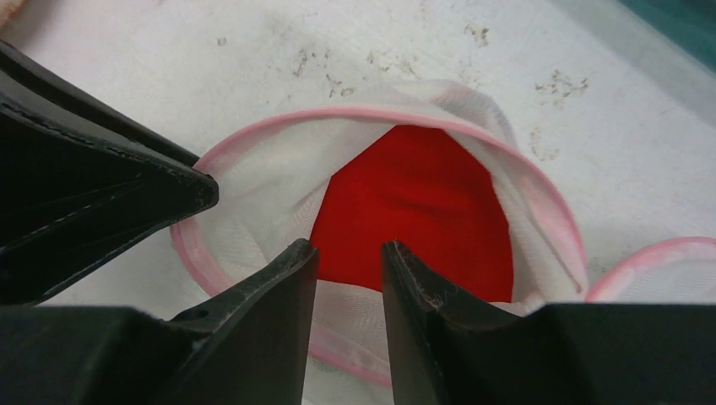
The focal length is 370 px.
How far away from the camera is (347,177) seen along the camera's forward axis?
0.199 meters

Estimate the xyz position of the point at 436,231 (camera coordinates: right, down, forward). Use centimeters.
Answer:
(4.5, 1.7, 20.5)

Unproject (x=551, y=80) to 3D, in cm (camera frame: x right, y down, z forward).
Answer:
(14.1, -8.7, 26.0)

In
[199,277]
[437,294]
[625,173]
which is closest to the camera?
[437,294]

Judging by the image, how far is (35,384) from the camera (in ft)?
0.096

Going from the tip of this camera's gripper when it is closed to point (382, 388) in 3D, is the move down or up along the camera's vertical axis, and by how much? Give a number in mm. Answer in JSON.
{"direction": "down", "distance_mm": 98}

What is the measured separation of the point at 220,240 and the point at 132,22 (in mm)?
203

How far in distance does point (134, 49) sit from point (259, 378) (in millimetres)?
283

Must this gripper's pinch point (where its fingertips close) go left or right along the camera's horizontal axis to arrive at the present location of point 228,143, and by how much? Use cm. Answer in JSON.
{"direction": "left", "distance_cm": 4.9}

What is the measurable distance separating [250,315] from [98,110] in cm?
10.0

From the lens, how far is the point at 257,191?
6.74 inches

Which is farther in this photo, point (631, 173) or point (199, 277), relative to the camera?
point (631, 173)

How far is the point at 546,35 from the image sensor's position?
0.265 meters

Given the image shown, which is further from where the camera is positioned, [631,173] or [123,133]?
[631,173]

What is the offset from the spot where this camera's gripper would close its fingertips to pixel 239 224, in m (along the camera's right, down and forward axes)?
(-0.054, -0.007, 0.030)

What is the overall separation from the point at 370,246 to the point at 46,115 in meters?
0.149

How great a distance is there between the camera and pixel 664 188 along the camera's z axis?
0.812 feet

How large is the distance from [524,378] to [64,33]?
356 millimetres

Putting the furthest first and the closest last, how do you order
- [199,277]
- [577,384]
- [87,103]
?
[199,277] → [87,103] → [577,384]

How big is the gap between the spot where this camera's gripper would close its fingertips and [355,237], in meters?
0.055

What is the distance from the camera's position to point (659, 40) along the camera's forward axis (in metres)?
0.264

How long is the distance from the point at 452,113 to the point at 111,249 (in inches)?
5.77

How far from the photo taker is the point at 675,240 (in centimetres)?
22.5

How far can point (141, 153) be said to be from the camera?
0.122 m

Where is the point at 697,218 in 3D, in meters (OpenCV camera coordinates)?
(0.231, 0.011, 0.244)

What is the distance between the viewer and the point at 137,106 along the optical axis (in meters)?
0.258

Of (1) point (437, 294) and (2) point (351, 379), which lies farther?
(2) point (351, 379)
